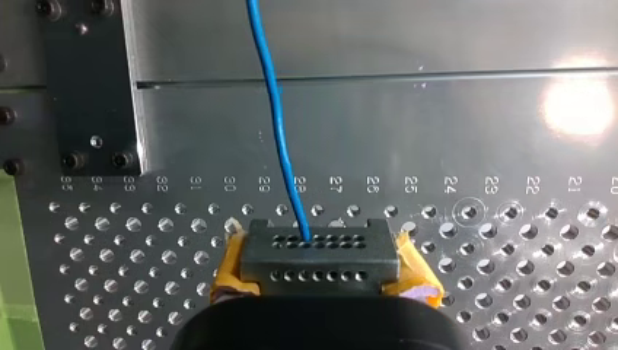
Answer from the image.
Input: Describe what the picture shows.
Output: A blue cable runs down across a grey panel with numbered rows of holes to a dark block with holes in it, which has yellowish material on both sides.
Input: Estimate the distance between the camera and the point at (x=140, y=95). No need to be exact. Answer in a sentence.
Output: The point at (x=140, y=95) has a depth from the camera of 10 in.
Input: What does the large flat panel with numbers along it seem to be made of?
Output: Metal
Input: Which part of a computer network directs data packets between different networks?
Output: A router
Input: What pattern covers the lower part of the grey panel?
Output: Rows of small round holes
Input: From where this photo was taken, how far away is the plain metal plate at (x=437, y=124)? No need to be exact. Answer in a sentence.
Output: The range from the camera to the plain metal plate at (x=437, y=124) is 9 in.
